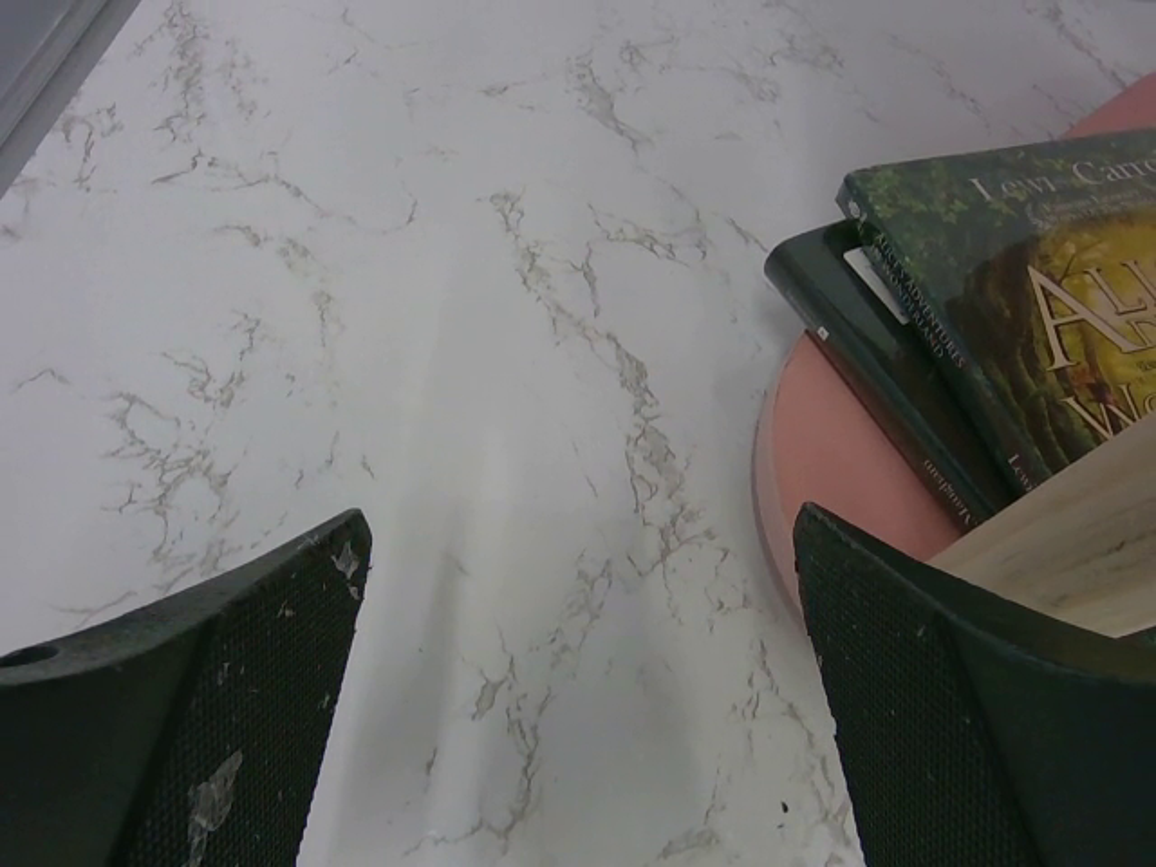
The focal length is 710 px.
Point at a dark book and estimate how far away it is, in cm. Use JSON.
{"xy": [873, 347], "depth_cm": 21.4}
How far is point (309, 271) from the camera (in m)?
0.271
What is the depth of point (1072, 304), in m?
0.209
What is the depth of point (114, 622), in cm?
9.0
